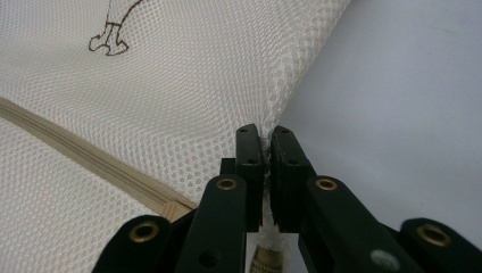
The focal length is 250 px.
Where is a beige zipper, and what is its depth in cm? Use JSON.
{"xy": [148, 190], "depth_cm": 12.7}
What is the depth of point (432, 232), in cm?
5.7
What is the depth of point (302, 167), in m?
0.076
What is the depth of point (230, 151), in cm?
12.2
